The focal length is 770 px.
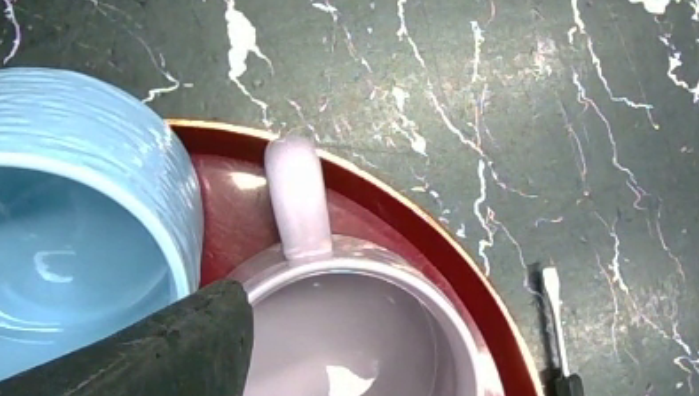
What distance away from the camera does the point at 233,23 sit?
0.327m

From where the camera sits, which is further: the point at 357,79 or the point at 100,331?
the point at 357,79

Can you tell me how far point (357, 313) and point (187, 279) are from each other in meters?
0.073

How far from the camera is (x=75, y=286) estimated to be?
0.996 ft

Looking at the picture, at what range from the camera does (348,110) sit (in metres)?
0.330

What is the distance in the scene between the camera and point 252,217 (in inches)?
12.49

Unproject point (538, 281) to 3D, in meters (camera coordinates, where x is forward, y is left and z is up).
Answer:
(0.335, -0.085, -0.037)

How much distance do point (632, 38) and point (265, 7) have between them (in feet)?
0.543

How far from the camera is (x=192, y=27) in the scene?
32.6cm

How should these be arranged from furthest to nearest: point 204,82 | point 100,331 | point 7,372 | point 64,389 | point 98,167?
point 204,82 > point 100,331 > point 7,372 > point 98,167 > point 64,389

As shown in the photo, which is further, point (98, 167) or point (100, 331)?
point (100, 331)

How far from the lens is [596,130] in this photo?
1.114 ft

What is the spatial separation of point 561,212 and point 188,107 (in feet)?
0.539

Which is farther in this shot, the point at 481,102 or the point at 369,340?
the point at 481,102

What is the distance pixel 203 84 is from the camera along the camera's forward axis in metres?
0.325

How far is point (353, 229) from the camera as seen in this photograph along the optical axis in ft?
1.044

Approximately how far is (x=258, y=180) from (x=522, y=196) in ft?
0.373

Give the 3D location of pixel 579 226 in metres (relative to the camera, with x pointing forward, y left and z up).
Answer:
(0.337, -0.104, -0.013)

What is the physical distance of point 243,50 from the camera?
32.7 centimetres

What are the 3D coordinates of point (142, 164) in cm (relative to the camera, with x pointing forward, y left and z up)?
(23.7, 5.8, 1.0)

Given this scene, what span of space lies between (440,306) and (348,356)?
63mm

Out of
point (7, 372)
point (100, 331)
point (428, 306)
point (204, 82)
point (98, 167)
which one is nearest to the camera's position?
point (98, 167)

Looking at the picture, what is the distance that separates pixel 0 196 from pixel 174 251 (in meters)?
0.099
